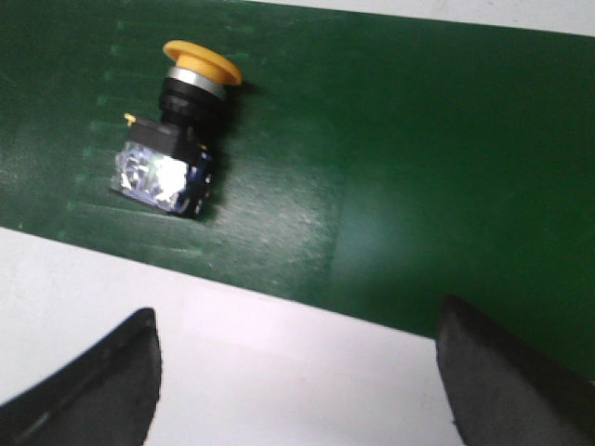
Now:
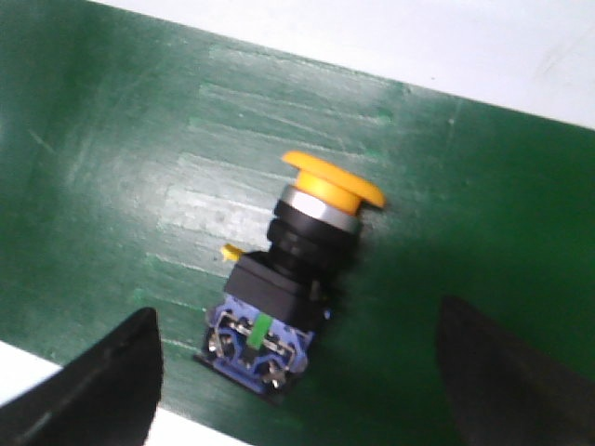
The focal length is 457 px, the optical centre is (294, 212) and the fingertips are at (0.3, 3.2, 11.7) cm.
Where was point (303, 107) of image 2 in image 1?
[189, 27]
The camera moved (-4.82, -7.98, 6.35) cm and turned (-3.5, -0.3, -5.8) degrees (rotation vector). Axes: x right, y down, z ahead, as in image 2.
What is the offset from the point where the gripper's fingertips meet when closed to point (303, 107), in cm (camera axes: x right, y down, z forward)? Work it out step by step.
Same point in image 1: (189, 27)
Lens distortion: small
Without the rotation = (189, 27) rotated by (3.5, 0.3, 5.8) degrees = (210, -16)
Disparity in y = -16 - 107 = -123 px
Pixels from centre = -16 - 212 = -228 px
Depth = (focal length * move down - pixels from centre * move ahead) / disparity = (457 * (-7.98) - (-228) * 6.35) / (-123) = (-3646.86 - (-1447.8)) / (-123) = -2199.06 / (-123) = 17.9 cm
Right of the camera = (x - centre x) * depth / focal length = (303 - 294) * 17.9 / 457 = 0.4 cm
Down from the camera = (y - centre y) * depth / focal length = (107 - 212) * 17.9 / 457 = -4.1 cm
From the fingertips = (right, down, depth) - fingertips = (0.4, -4.1, 17.9) - (0.3, 3.2, 11.7) = (0.1, -7.3, 6.2) cm
Is that point where the fingertips would close? no
